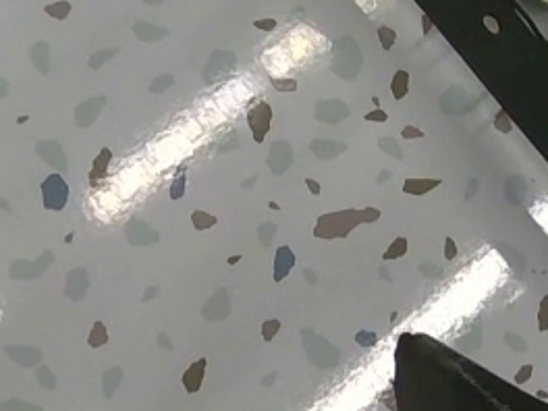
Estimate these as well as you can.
What depth does the camera see the surface at [23, 1] at, in meters?
0.350

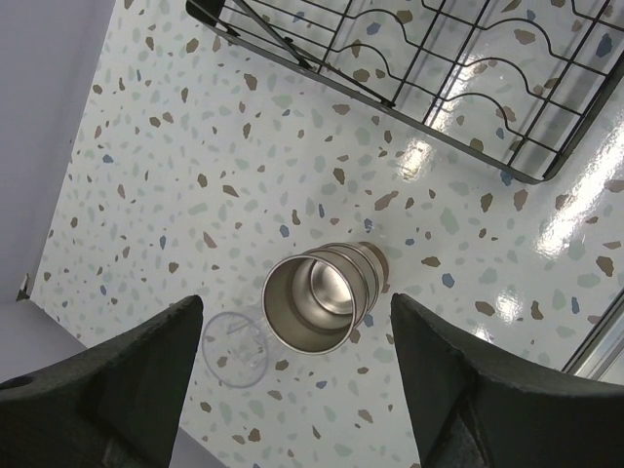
What depth does the camera see the surface at [394, 249] at, in meters?
0.419

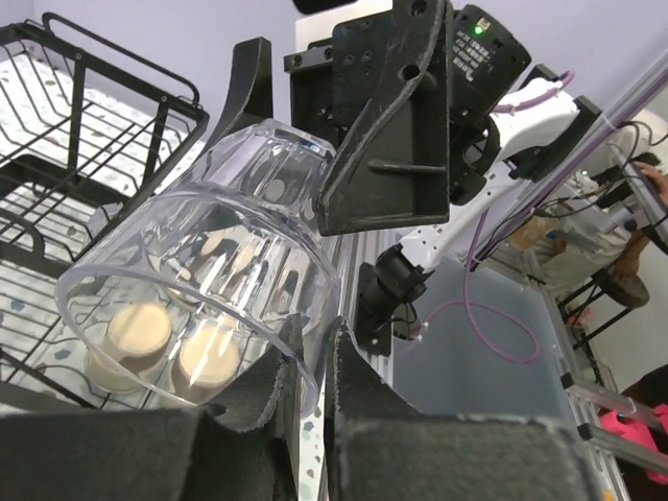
What depth does the camera see the surface at [614, 339] at, in meters?
1.868

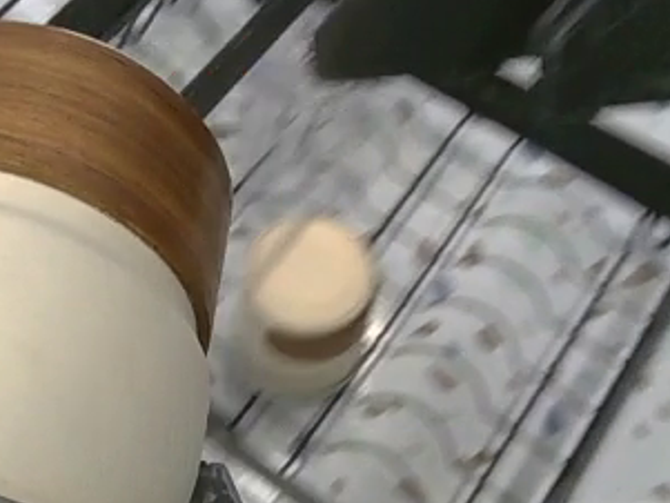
What depth does the camera see the surface at [352, 341] at, in meters?
0.431

